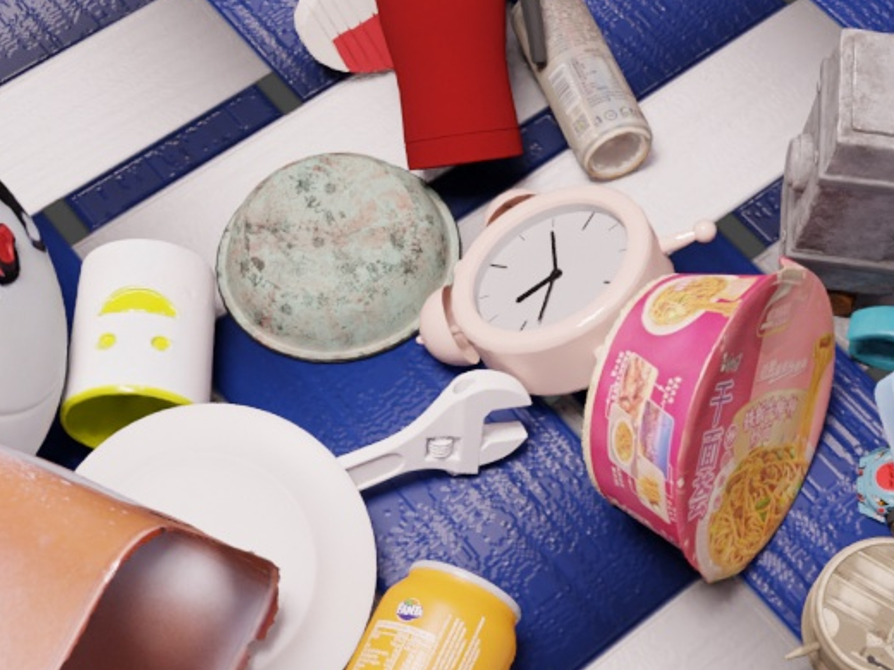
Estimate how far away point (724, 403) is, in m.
0.851
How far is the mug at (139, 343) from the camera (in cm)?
94.1
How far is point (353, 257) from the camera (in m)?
0.985
